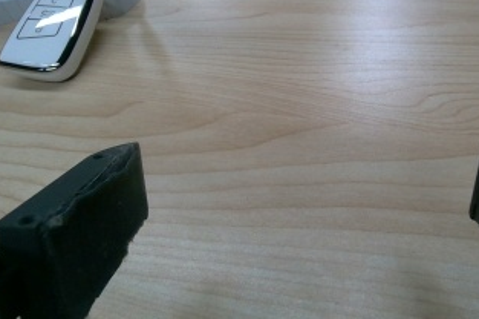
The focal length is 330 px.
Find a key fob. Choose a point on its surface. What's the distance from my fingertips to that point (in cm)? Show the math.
Where the fingertips would meet: at (307, 154), depth ≈ 11.2 cm
Key fob: at (46, 46), depth ≈ 18.4 cm
Ahead = object depth − fingertip depth = 18.4 − 11.2 = 7.2 cm
Right of the fingertips ≈ -13.9 cm
Down from the fingertips ≈ -5.6 cm
Straight-line distance = √(ahead² + right² + down²) = √(7.2² + (-13.9)² + (-5.6)²) = 16.6 cm
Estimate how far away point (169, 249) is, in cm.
12.4
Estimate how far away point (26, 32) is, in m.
0.187
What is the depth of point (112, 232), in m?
0.072
